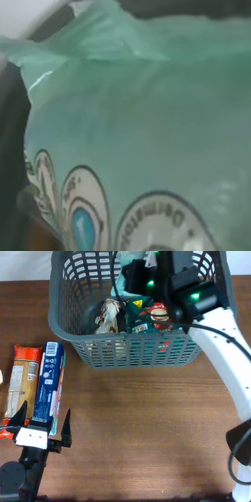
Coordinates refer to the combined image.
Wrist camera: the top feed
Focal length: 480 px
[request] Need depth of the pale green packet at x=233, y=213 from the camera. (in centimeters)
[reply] ~6.1 cm
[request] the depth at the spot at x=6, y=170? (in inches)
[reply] ~9.8 in
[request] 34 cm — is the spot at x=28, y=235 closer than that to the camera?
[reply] Yes
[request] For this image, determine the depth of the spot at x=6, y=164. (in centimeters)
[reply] ~24.8 cm
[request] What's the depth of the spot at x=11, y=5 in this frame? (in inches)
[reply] ~18.7 in
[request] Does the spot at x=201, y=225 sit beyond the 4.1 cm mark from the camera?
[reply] Yes
